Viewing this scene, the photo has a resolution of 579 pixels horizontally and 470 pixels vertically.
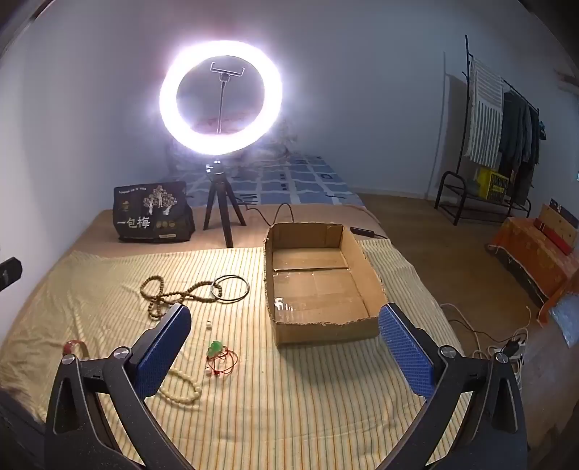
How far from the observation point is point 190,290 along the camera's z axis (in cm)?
38.0

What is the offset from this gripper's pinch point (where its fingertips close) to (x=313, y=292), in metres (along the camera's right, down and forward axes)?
(0.049, 0.055, 0.256)

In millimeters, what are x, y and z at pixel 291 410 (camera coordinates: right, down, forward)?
(8, 206, 212)

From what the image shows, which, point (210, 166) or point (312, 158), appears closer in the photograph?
point (210, 166)

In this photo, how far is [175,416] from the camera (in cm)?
18.7

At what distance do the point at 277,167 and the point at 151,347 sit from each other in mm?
1240

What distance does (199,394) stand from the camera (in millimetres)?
221

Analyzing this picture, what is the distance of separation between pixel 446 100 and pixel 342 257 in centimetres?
209.9

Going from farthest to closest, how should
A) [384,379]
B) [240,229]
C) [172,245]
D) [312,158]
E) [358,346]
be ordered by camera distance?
[312,158], [240,229], [172,245], [358,346], [384,379]

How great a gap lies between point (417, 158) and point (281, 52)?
57.52 inches

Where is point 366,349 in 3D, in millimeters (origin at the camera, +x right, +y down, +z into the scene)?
(121, 162, 288)

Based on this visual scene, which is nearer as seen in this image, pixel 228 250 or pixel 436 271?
pixel 228 250

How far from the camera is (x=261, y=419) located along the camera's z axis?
201mm

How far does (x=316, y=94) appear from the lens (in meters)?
1.42

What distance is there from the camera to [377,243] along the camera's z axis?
52.8 cm

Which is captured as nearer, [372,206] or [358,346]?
[358,346]

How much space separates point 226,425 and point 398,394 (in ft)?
0.74

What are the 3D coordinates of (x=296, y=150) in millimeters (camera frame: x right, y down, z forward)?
(94, -712, 1654)

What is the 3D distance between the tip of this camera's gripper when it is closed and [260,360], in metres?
0.20

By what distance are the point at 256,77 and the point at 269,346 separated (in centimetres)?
50.9

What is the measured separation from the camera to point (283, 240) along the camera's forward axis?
19.25 inches

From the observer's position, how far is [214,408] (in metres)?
0.21

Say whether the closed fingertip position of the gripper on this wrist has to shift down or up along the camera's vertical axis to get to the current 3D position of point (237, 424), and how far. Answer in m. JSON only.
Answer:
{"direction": "down", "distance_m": 0.181}

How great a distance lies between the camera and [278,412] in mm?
210

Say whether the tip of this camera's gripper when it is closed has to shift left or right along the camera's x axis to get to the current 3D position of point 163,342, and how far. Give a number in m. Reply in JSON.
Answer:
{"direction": "left", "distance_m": 0.051}

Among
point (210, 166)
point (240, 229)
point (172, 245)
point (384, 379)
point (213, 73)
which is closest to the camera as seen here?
point (384, 379)

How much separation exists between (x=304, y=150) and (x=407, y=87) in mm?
1096
